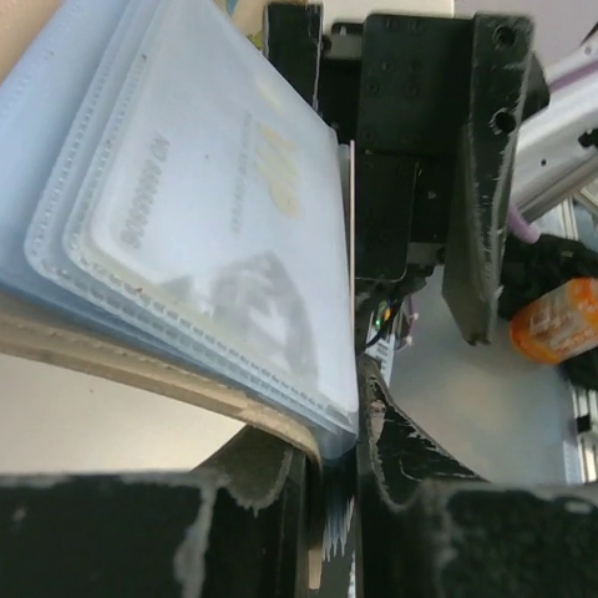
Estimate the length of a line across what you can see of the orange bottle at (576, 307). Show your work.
True span: about 10.4 cm
Endpoints: (564, 283), (595, 345)
Apparent span = sqrt((595 - 564)^2 + (345 - 283)^2) = 69 px
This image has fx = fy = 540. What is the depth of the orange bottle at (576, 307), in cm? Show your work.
Depth = focal length * true span / apparent span = 540 * 10.4 / 69 = 81.4 cm
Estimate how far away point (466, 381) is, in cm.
76.2
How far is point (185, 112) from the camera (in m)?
0.103
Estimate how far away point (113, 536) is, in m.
0.032
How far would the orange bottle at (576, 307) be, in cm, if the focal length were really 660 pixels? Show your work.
Depth = focal length * true span / apparent span = 660 * 10.4 / 69 = 99.5 cm
